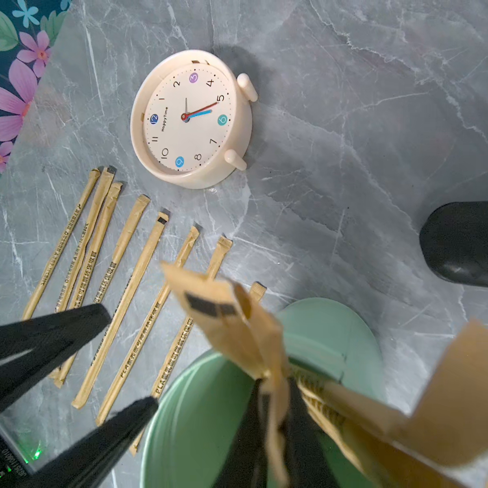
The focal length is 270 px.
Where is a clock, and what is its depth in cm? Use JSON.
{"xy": [191, 116], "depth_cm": 27.3}
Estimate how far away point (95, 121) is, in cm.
35.5
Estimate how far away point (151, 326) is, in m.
0.30
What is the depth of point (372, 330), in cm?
23.3
